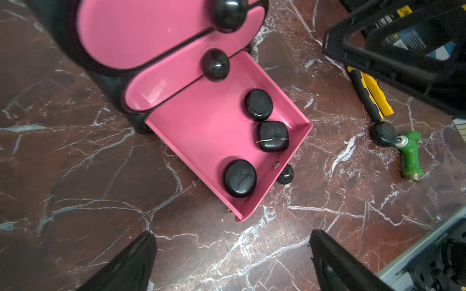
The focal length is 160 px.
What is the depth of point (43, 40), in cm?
22.4
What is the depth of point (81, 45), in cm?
8.3
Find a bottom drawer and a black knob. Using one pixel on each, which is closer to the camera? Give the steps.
Bottom drawer: at (201, 130), depth ≈ 23.7 cm
Black knob: at (214, 65), depth ≈ 15.9 cm
Comparison: 15.9 < 23.7
Closer: black knob
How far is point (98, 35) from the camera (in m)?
0.084
